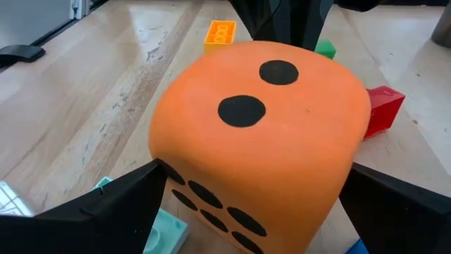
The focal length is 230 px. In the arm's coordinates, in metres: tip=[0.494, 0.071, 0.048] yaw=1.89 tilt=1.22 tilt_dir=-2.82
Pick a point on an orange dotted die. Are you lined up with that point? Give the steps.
Orange dotted die: at (258, 124)
Spot straight below the gripper: (248, 167)
Gap right in the picture ≈ 0.000 m
Gap up in the picture ≈ -0.016 m (measured parallel to the ground, though from here the point appears above the landing spot)
Picture right, in the arm's axes = (cos(yaw), sin(yaw)) = (cos(1.89), sin(1.89)) = (-0.314, 0.949)
Picture up, in the arm's axes = (-sin(yaw), cos(yaw)) = (-0.949, -0.314)
Move = gap right × picture right + gap up × picture up = 0.000 × (-0.314, 0.949) + (-0.016) × (-0.949, -0.314) = (0.015, 0.005) m
New position = tip + move = (0.494, 0.071) + (0.015, 0.005) = (0.509, 0.076) m
Distance to move = √(0.015² + 0.005²) = 0.016 m
Lined up (within 0.02 m)? 0.016 < 0.02, so yes
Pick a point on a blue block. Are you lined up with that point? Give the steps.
Blue block: at (170, 228)
Spot straight below the gripper: (248, 167)
Gap right in the picture ≈ -0.041 m
Gap up in the picture ≈ -0.015 m
Picture right, in the arm's axes = (cos(yaw), sin(yaw)) = (cos(1.89), sin(1.89)) = (-0.314, 0.949)
Picture up, in the arm's axes = (-sin(yaw), cos(yaw)) = (-0.949, -0.314)
Move = gap right × picture right + gap up × picture up = -0.041 × (-0.314, 0.949) + (-0.015) × (-0.949, -0.314) = (0.027, -0.034) m
New position = tip + move = (0.494, 0.071) + (0.027, -0.034) = (0.521, 0.037) m
Distance to move = √(0.027² + (-0.034)²) = 0.043 m
Lined up (within 0.02 m)? 0.043 ≥ 0.02, so no
